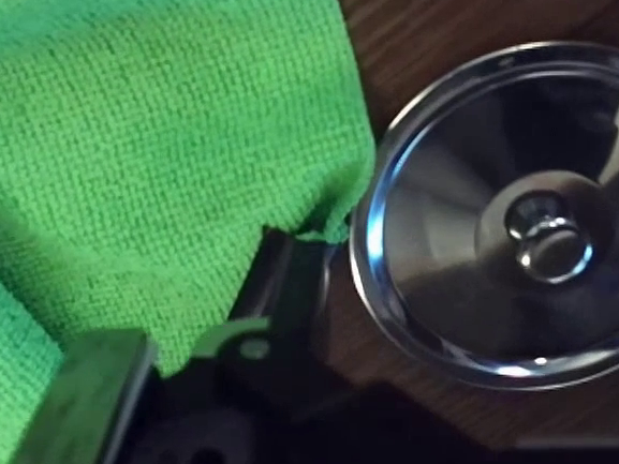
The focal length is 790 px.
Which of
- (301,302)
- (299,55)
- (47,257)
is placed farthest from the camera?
(47,257)

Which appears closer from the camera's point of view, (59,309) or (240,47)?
(240,47)

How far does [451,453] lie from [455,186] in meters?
0.108

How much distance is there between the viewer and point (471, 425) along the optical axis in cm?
22.8

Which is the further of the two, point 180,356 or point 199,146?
point 180,356

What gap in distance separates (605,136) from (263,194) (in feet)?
0.272

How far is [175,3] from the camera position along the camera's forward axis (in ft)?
0.545

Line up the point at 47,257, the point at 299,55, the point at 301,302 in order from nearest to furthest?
the point at 301,302
the point at 299,55
the point at 47,257

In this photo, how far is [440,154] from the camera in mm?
185

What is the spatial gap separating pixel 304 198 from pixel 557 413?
0.101 m

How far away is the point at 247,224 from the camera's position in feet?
0.634

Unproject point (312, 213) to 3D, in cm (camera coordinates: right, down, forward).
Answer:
(0.1, -0.5, 19.2)

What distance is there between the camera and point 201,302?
0.206 metres

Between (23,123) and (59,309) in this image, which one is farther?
(59,309)

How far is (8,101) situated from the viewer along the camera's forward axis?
0.611 feet

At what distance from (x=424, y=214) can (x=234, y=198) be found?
0.046 metres

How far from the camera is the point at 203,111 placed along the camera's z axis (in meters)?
0.181

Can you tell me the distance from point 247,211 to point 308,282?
0.180ft

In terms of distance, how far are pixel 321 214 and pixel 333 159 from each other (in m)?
0.016

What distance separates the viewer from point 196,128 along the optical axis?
7.20 inches

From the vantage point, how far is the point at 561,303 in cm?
20.3

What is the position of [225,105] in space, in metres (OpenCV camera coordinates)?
(-0.018, -0.029, 0.180)

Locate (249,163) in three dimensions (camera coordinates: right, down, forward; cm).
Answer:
(-1.4, -1.6, 18.5)
